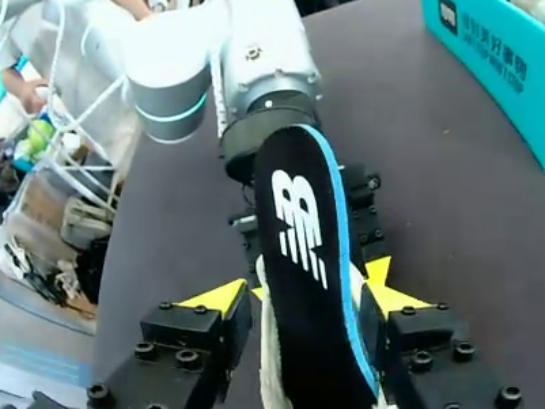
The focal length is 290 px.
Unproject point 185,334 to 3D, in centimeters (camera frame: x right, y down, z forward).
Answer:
(-2.7, 3.9, 7.7)

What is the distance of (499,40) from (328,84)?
0.875ft

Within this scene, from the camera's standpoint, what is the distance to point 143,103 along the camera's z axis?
0.955 feet

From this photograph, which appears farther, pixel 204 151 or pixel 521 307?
pixel 204 151

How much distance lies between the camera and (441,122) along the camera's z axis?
0.948 ft

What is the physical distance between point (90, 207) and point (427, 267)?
2.013 m

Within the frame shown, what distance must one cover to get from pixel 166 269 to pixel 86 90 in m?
0.626

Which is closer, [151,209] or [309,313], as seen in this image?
[309,313]

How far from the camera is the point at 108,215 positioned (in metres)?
1.771

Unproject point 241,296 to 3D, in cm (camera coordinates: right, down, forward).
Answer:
(-1.3, 3.6, 10.8)

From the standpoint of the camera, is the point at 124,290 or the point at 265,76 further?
the point at 124,290

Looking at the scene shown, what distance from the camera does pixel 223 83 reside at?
25.8cm

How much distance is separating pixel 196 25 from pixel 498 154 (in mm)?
361

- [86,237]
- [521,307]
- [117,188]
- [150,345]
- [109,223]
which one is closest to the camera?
[150,345]

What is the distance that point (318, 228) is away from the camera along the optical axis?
0.425 ft

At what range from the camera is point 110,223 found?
1.752m

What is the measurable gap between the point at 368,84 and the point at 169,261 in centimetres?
37.8

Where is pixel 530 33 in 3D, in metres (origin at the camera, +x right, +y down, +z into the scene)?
(0.227, -0.149, 0.140)

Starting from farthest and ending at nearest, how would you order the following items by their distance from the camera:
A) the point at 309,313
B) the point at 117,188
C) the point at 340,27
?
the point at 117,188
the point at 340,27
the point at 309,313

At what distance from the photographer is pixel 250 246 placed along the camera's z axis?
0.247 m

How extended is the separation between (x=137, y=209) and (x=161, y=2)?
13.381ft

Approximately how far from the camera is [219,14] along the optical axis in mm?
256

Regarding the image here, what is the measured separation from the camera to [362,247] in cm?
20.7
